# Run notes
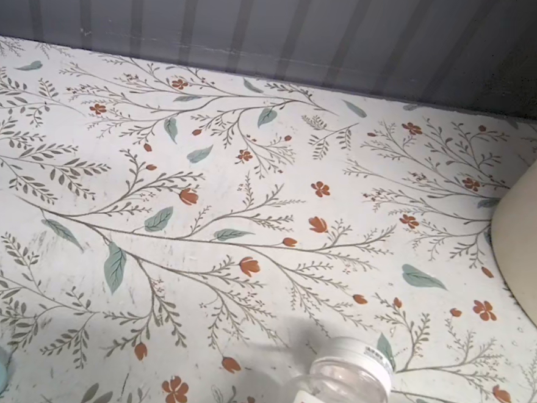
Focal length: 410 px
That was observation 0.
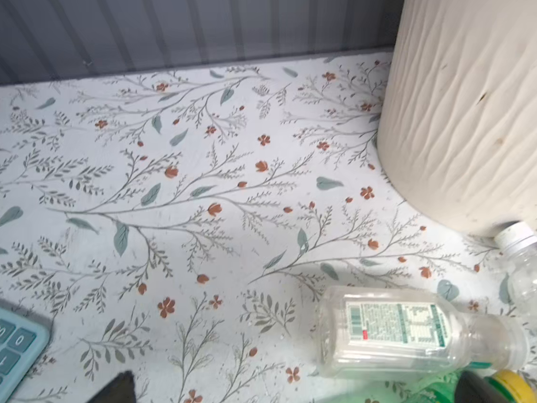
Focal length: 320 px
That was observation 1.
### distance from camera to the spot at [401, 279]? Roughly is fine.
30cm from the camera.

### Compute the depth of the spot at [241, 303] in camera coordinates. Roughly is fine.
It's 30cm away.

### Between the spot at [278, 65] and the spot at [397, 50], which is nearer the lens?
It looks like the spot at [397, 50] is nearer.

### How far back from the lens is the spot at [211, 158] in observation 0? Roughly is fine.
Estimated at 37cm.

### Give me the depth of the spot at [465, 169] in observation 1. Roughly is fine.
Looks like 26cm.

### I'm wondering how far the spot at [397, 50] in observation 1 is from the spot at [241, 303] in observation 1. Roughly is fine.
I get 27cm.

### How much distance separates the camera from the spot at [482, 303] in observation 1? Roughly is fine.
Close to 29cm.

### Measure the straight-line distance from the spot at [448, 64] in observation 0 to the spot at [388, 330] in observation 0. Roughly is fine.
Straight line: 33cm.

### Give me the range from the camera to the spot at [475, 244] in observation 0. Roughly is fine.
Somewhere near 39cm.

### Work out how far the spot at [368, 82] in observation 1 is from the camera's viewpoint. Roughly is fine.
45cm from the camera.

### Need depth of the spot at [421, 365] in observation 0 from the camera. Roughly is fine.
The camera is 30cm from the spot at [421, 365] in observation 0.

